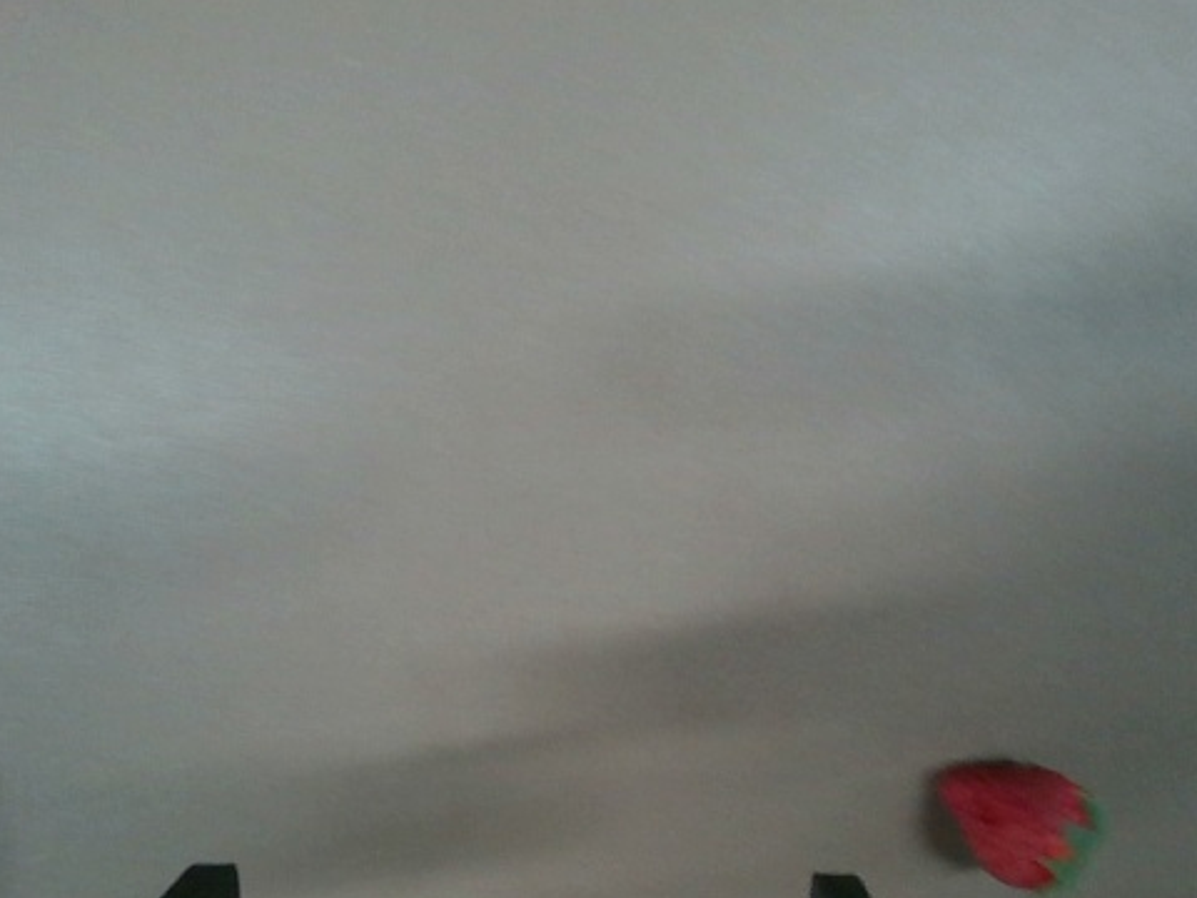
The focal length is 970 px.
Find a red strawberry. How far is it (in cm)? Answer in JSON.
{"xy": [1031, 824], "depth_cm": 23.4}
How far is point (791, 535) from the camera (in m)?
0.239
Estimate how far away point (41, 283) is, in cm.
22.2
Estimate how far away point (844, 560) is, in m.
0.240
